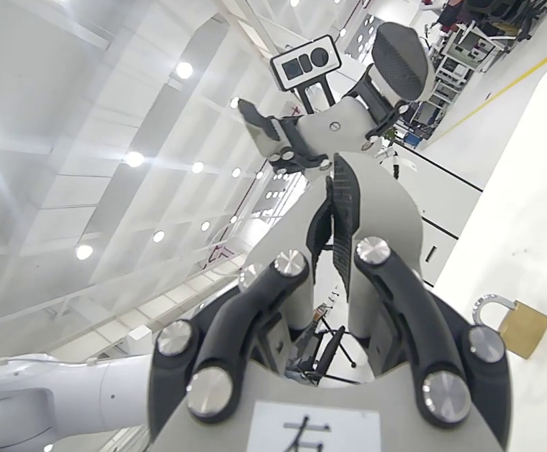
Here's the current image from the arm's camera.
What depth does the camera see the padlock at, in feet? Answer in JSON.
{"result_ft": 0.9}
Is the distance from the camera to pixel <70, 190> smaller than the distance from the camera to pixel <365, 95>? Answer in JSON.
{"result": false}
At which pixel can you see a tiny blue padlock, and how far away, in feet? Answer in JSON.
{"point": null, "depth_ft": null}
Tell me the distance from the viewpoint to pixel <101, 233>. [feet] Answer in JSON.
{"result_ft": 14.1}
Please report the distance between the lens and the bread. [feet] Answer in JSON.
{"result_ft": null}
